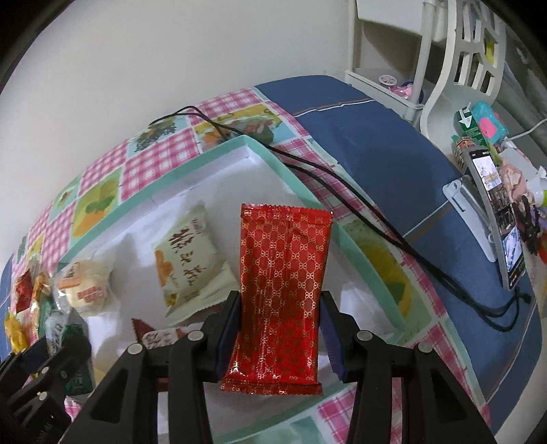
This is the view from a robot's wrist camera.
Relative to the camera, pixel (x=188, y=189) sits at a depth of 8.4 in.
From the camera's viewpoint, the farther of pixel (x=284, y=100) and pixel (x=240, y=315) is pixel (x=284, y=100).
Relative to pixel (x=307, y=222), pixel (x=145, y=279) is further back by 1.8 in.
Of pixel (x=289, y=403) and pixel (x=108, y=319), the camera is farther from pixel (x=108, y=319).
